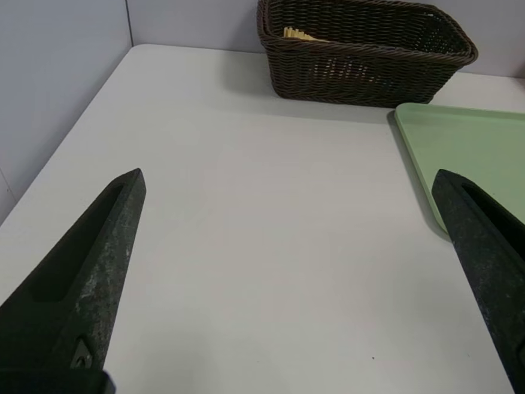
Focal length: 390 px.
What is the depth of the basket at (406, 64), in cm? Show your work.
True span ≈ 26.7 cm
Opposite edges: (261, 41), (471, 62)
Span in the image = √((471 - 261)² + (62 - 41)²) = 211 px
Distance = focal length · true span / span in the image = 390 · 26.7 / 211 = 49.4 cm
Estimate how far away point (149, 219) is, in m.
0.383
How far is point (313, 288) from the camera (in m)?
0.336
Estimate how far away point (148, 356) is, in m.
0.284
